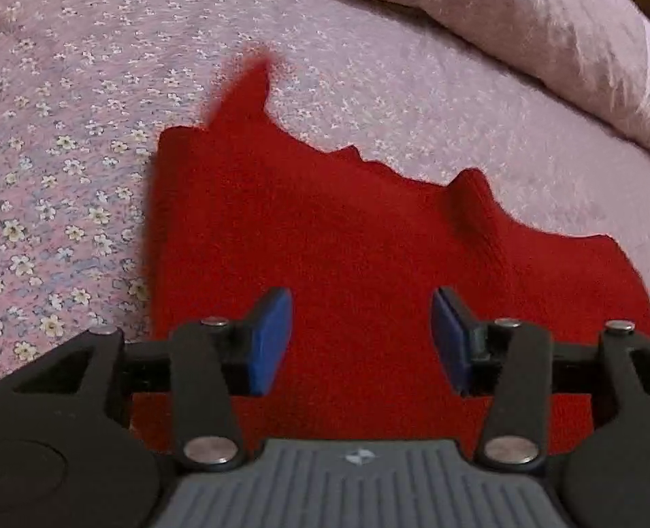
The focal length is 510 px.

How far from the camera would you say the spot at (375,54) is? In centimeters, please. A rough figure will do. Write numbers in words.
fifty-one centimetres

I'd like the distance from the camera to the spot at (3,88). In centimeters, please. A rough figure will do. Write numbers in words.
twenty-five centimetres

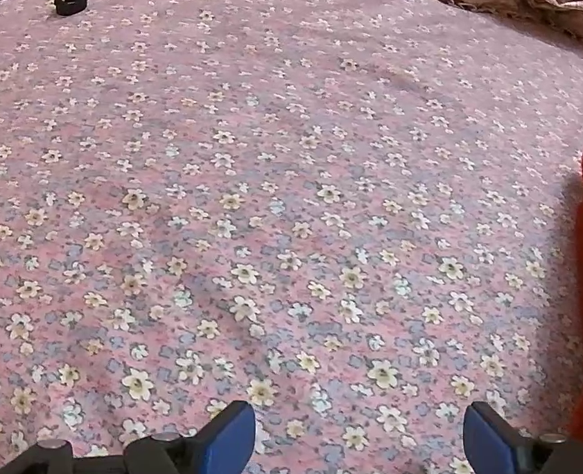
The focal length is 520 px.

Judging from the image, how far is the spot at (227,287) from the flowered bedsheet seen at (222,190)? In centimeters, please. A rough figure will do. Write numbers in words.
six centimetres

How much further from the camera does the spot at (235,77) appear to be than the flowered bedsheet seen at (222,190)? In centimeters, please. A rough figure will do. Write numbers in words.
eight centimetres

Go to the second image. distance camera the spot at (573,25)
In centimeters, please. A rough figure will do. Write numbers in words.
forty-nine centimetres

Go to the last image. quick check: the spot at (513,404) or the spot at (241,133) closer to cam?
the spot at (513,404)

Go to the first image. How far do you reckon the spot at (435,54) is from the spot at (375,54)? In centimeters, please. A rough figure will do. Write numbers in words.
twelve centimetres

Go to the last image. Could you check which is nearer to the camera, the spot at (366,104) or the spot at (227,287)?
the spot at (227,287)

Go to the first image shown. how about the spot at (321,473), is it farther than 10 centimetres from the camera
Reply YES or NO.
NO

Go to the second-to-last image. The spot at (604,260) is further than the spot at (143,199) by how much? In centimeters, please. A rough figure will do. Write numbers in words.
eighteen centimetres

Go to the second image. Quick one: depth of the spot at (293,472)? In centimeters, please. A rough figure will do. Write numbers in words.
sixteen centimetres

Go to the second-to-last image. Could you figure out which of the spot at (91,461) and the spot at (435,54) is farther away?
the spot at (435,54)

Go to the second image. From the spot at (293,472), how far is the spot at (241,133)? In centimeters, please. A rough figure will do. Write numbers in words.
nineteen centimetres

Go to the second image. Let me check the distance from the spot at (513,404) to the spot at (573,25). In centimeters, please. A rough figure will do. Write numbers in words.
forty-eight centimetres

